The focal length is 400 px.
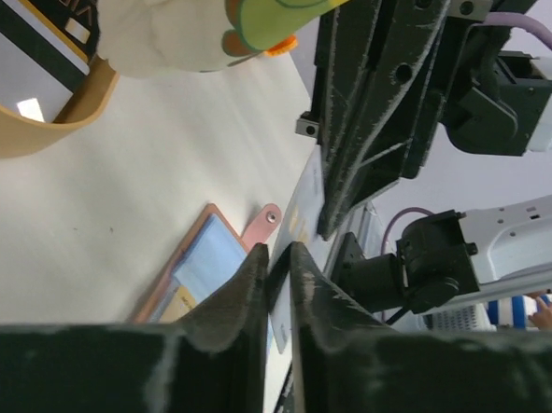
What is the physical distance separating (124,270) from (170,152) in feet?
0.320

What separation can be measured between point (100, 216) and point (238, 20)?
16.2cm

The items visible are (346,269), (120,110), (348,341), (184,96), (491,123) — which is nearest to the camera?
(348,341)

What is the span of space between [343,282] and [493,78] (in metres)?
0.275

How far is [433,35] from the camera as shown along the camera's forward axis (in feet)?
0.575

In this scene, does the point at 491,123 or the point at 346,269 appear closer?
the point at 491,123

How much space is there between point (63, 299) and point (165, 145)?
0.130 meters

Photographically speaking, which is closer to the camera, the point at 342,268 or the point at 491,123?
the point at 491,123

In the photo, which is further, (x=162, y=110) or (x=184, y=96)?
(x=184, y=96)

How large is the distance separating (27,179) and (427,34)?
0.190 m

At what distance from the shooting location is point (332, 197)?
0.558 feet

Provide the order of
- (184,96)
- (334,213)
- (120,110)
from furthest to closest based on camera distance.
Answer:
(184,96)
(120,110)
(334,213)

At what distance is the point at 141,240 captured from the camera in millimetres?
233

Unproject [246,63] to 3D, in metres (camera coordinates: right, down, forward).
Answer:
(-0.033, -0.158, 0.445)

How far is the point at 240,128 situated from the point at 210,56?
29.9 cm

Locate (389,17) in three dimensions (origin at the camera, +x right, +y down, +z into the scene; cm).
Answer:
(5.2, -8.7, 18.2)

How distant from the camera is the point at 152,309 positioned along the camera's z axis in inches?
8.45

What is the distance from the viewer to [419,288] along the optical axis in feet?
1.356

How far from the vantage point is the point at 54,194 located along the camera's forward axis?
0.635 feet

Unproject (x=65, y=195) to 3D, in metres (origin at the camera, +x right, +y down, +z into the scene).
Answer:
(-0.103, -0.006, 0.199)

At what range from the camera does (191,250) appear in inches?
10.03

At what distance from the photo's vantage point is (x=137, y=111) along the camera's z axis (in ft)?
0.868

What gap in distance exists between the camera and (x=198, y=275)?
0.822 ft
